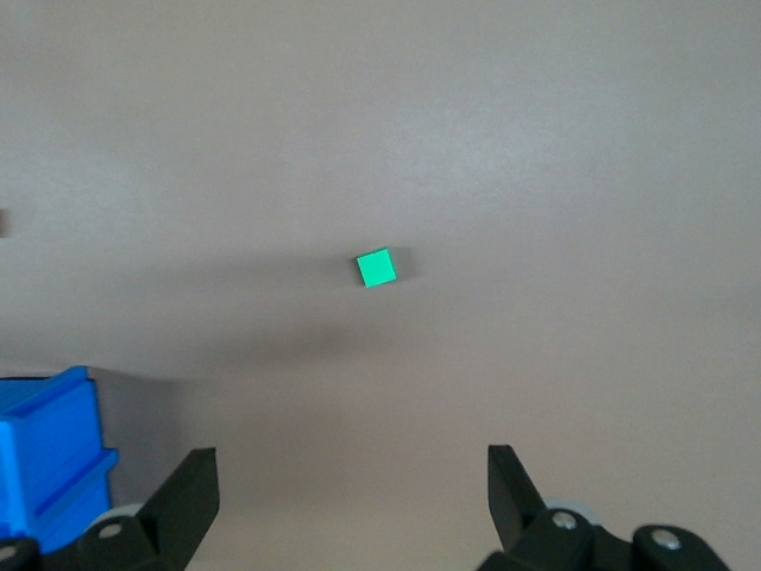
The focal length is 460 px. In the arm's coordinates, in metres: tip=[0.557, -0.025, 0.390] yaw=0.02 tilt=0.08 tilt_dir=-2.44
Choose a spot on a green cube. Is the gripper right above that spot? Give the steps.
Green cube: pixel (376, 268)
Spot straight below the gripper: (391, 282)
Offset right in the image: about -0.016 m
Offset up in the image: about 0.021 m
Image right, in the arm's axes = (cos(yaw), sin(yaw)) = (cos(0.02), sin(0.02)) = (1.000, 0.020)
Image up, in the arm's axes = (-sin(yaw), cos(yaw)) = (-0.020, 1.000)
Move = offset right * image right + offset up * image up = -0.016 * (1.000, 0.020) + 0.021 * (-0.020, 1.000) = (-0.016, 0.021) m
Goal = tip + move = (0.557, -0.025) + (-0.016, 0.021) = (0.541, -0.004) m
Distance to move = sqrt((-0.016)^2 + 0.021^2) = 0.026 m
Lined up (within 0.02 m)? 0.026 >= 0.02, so no
